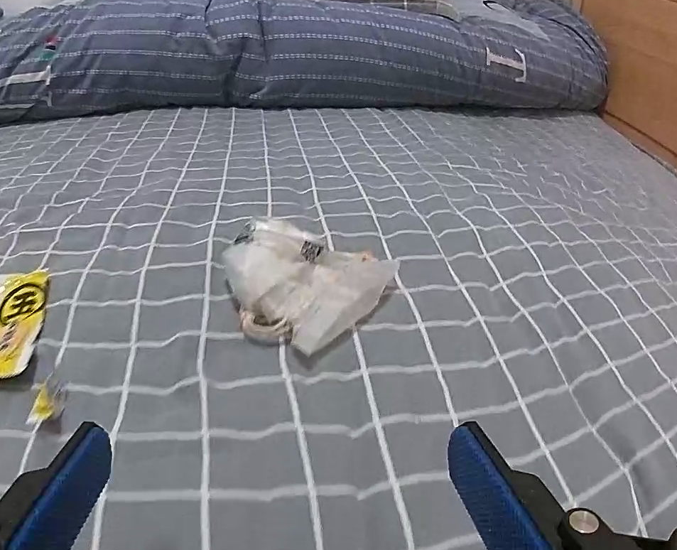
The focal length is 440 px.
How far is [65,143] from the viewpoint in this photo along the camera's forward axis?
575 millimetres

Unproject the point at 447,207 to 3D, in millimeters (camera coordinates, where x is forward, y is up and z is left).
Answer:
(450, 72, -115)

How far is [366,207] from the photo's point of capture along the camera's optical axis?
1.418 ft

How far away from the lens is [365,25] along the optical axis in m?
0.712

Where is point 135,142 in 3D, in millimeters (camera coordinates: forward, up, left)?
(580, 203, 295)

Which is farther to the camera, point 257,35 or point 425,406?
point 257,35

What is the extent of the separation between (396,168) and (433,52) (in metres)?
0.382

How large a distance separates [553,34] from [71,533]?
4.017 feet

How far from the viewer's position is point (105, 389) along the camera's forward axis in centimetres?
21.7

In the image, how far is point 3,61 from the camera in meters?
0.588

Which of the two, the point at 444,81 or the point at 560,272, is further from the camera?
the point at 444,81

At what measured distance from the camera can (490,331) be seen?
29.9 cm

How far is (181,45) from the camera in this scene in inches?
25.44

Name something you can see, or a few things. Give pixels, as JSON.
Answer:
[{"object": "crumpled clear plastic bag", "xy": [309, 285]}]

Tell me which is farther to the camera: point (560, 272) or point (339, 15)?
point (339, 15)

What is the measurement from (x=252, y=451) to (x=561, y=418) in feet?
0.615

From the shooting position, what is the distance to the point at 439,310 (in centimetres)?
31.2

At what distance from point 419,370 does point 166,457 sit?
0.509 ft
